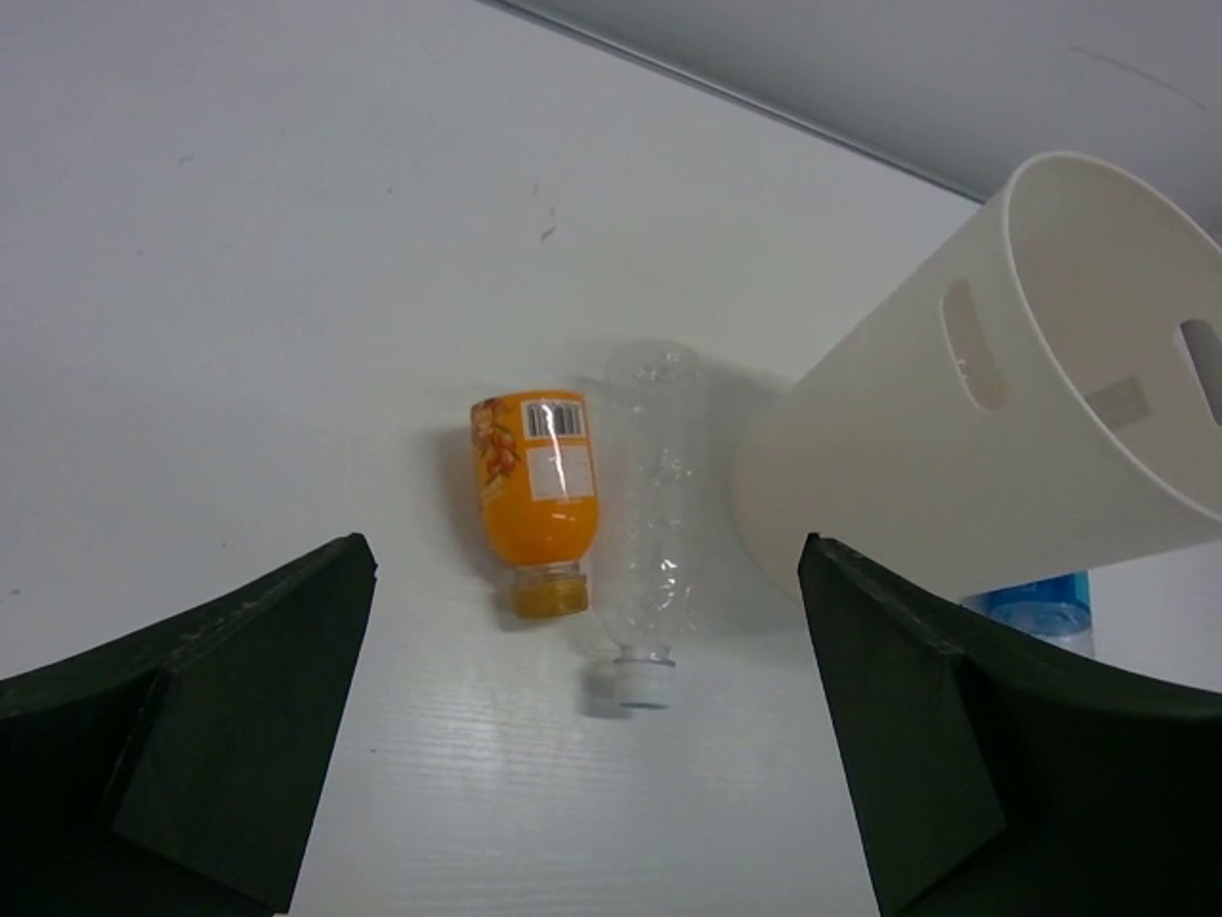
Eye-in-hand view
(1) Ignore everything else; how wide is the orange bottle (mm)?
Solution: 58 mm
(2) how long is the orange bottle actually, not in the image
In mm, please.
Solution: 114 mm
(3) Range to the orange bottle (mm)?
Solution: 375 mm
